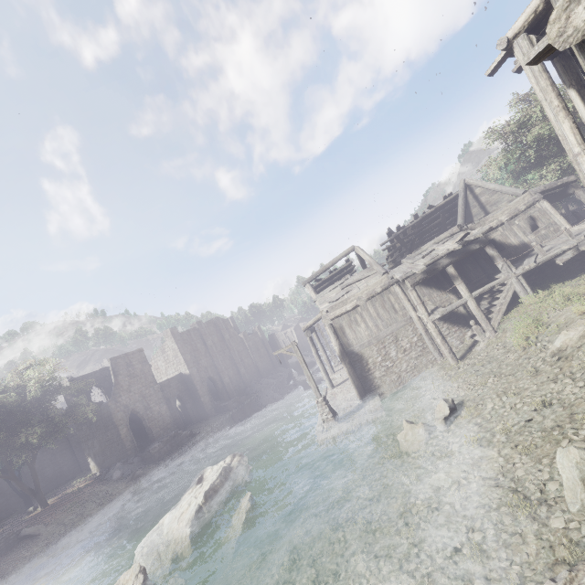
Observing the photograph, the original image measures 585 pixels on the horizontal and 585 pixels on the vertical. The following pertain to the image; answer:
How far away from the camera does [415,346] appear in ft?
58.0

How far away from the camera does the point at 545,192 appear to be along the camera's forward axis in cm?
1734

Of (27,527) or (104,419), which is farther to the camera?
(104,419)

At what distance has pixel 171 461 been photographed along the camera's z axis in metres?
26.3

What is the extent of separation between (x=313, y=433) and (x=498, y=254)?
15021 mm

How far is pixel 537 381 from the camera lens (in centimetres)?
927

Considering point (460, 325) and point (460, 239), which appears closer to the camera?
point (460, 239)

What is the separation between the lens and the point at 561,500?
18.0 feet

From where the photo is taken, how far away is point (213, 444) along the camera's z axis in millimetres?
27578

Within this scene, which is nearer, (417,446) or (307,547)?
(307,547)

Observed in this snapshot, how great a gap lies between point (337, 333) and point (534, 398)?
10924mm

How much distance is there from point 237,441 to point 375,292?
18114 mm

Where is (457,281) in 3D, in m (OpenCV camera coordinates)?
(8.69, -0.60, 15.41)

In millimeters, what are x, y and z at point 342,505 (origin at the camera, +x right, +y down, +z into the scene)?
(1706, 7308, 10016)

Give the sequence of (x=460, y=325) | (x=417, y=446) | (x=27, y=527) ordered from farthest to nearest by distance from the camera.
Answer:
(x=27, y=527)
(x=460, y=325)
(x=417, y=446)

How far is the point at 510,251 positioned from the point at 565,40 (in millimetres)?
16066

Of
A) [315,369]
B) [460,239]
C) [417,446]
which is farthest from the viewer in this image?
[315,369]

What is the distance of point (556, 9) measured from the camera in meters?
3.74

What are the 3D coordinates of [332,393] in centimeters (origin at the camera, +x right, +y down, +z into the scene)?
(301, 765, 2214)

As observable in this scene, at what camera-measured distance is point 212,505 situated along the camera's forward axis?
13.2 metres

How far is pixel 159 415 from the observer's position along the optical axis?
3197 cm

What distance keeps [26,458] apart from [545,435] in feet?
106

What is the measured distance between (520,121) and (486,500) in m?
25.0
